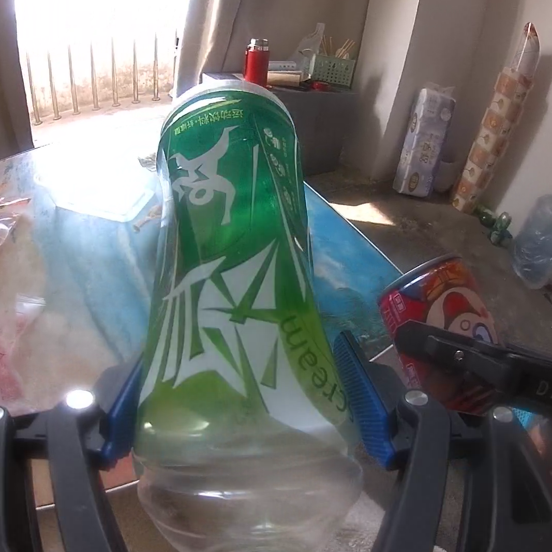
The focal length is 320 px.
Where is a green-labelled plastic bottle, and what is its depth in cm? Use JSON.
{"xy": [246, 429], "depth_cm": 6.7}
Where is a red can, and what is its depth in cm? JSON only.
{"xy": [438, 294], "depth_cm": 15.0}
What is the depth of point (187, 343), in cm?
8.0
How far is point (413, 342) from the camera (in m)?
0.14
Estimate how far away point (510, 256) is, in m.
1.13
